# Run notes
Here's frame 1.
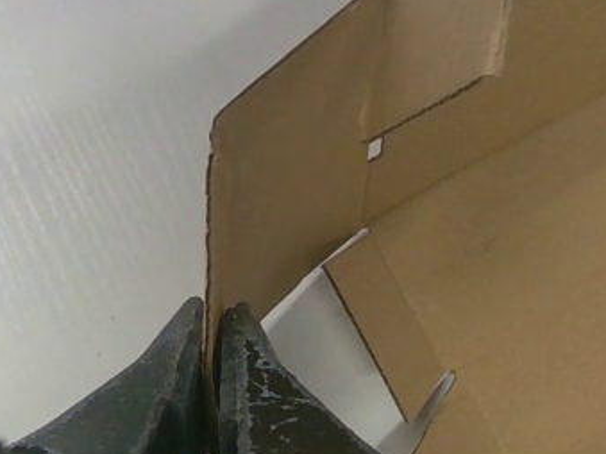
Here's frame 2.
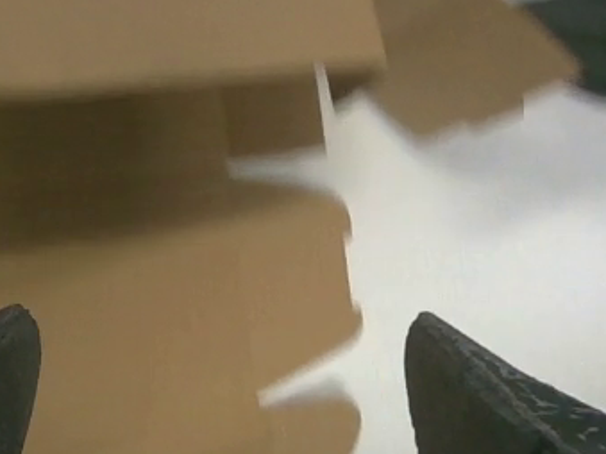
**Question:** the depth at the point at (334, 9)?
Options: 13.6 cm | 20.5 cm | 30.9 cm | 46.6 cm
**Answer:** 20.5 cm

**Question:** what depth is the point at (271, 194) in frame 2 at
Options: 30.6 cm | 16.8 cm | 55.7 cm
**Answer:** 30.6 cm

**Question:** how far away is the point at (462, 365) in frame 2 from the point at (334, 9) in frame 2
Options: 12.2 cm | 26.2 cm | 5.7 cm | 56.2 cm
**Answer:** 12.2 cm

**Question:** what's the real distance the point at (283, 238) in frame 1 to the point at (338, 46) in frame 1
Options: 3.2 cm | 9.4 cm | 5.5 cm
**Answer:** 5.5 cm

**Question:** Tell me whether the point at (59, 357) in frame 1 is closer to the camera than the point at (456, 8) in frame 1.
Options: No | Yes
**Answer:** No

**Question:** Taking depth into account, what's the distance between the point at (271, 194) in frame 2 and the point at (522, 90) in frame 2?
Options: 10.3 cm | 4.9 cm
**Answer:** 10.3 cm

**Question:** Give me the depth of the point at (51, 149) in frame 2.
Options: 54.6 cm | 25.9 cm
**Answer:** 25.9 cm

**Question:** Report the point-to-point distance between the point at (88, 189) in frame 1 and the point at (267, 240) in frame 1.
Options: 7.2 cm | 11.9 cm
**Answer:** 7.2 cm

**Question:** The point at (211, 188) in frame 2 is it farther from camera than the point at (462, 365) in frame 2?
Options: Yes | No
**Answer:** Yes

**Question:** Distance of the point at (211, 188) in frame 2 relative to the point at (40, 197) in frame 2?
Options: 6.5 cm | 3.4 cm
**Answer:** 6.5 cm

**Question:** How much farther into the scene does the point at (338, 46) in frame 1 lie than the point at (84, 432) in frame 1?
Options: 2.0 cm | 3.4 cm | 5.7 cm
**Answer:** 5.7 cm

